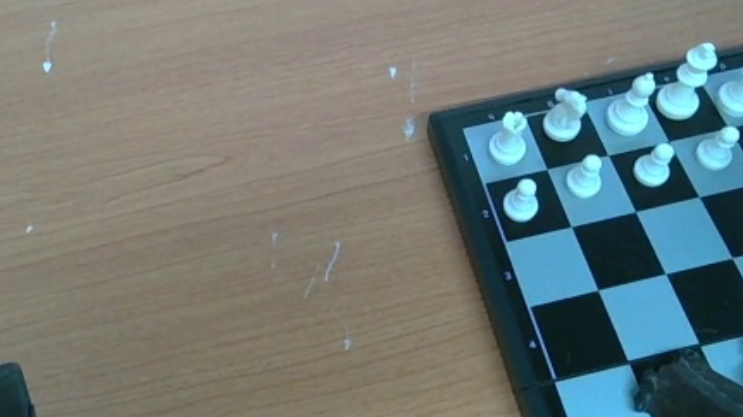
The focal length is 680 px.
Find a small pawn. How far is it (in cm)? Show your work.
Pixel: (714, 150)
Opposite edges: (699, 162), (739, 139)
Span in the image = √((739 − 699)² + (162 − 139)²) = 46 px
Real span ≈ 2.1 cm
Distance = focal length × real span ÷ span in the image = 680 × 2.1 ÷ 46 = 31.0 cm
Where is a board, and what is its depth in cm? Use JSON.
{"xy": [623, 280], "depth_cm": 29.6}
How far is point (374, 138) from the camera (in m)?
0.361
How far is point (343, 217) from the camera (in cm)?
33.9
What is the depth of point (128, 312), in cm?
32.1
